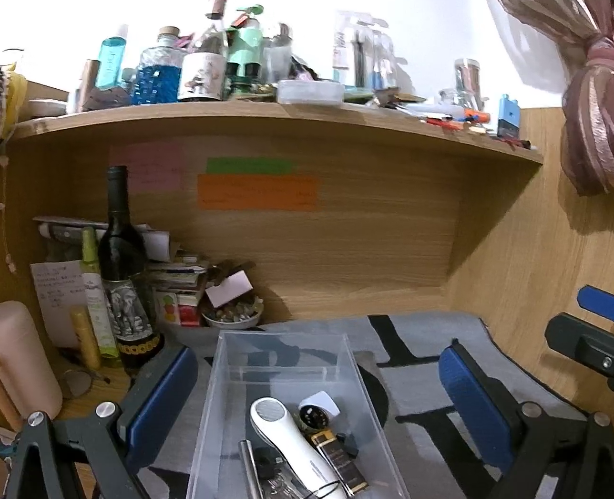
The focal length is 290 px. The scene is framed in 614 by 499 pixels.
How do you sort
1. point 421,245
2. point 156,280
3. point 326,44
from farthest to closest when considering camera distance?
point 421,245 → point 326,44 → point 156,280

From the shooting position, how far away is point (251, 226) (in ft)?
1.69

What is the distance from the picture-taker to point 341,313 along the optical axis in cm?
59.7

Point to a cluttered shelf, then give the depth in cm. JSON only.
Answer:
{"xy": [271, 118], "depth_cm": 28.0}

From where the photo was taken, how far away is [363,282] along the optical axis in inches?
23.09

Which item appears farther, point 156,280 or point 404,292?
point 404,292

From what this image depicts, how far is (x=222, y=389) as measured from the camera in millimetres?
307

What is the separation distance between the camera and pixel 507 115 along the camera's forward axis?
36.9cm

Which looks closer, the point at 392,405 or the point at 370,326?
the point at 392,405

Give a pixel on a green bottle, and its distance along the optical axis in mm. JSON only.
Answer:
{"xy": [93, 295], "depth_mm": 327}

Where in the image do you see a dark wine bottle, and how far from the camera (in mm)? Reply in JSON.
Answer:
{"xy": [124, 280], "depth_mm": 305}

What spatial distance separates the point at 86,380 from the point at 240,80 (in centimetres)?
47.2

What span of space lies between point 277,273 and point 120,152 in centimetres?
37.5

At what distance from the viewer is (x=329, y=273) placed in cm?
56.8

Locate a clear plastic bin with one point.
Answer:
[369,397]

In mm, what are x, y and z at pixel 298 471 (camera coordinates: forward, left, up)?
(217, 11, -206)

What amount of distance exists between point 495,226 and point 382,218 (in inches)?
8.80

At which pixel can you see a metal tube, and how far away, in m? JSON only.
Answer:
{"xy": [253, 483], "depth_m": 0.207}

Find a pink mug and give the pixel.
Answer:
(19, 366)

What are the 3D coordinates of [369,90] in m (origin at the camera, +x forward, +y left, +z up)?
(0.303, -0.071, 0.187)

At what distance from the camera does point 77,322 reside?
320mm

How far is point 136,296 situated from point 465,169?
2.094ft

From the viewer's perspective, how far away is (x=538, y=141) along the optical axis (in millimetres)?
341
